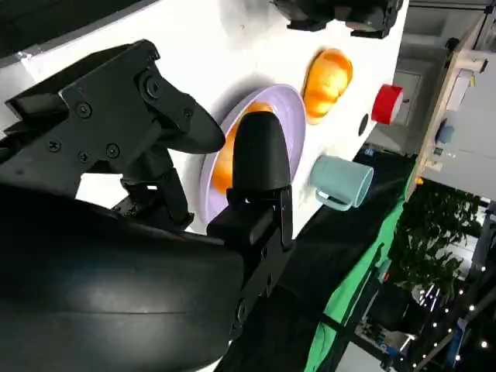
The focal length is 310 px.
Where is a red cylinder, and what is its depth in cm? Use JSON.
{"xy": [388, 102], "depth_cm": 75.7}
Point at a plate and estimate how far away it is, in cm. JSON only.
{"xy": [288, 117], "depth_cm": 39.5}
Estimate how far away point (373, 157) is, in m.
1.201
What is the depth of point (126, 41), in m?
0.192
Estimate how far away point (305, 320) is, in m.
0.820
